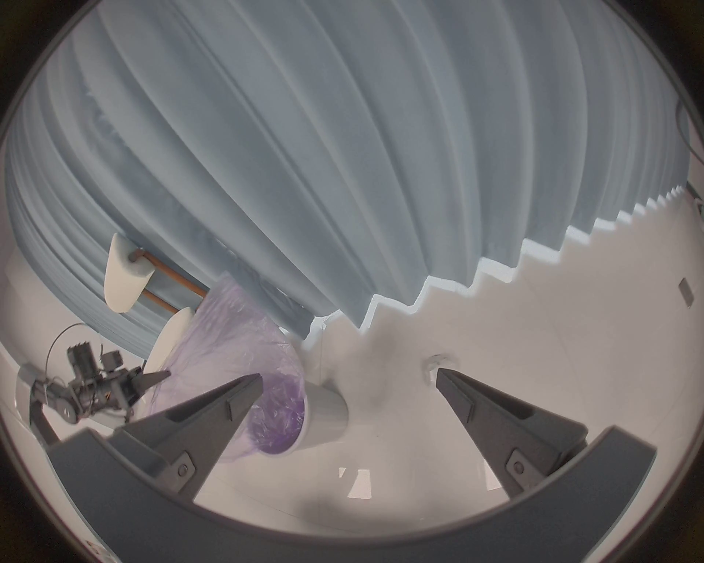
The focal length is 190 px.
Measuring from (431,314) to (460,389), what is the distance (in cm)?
56.5

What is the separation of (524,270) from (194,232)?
3.243 ft

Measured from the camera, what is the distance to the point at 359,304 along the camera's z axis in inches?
25.24

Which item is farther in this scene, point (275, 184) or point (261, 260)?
point (261, 260)

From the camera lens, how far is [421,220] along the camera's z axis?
436mm

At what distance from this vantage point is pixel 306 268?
451 mm

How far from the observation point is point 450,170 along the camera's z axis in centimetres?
29.1

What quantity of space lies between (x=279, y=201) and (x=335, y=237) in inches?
7.00

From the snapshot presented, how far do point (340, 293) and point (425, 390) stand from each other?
1.218 ft

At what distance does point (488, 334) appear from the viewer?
18.35 inches

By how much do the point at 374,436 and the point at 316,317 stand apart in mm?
485

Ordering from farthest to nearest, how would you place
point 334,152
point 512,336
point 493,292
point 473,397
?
point 493,292, point 512,336, point 334,152, point 473,397

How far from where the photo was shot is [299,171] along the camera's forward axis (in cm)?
36.2

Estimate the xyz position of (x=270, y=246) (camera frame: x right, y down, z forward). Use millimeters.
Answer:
(-228, -102, 506)

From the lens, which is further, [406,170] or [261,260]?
[261,260]

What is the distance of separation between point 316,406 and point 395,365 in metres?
0.270

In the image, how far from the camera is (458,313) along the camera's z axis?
54.8 centimetres

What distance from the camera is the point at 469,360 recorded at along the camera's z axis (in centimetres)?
45.9

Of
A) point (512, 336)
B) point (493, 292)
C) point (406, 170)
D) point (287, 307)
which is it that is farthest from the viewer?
point (287, 307)

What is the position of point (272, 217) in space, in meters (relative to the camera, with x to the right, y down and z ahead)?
(-0.165, -0.137, 0.371)

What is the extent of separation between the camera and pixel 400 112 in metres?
0.248

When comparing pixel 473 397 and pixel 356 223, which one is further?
pixel 356 223

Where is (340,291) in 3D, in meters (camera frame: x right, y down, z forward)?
(-0.032, 0.027, 0.548)
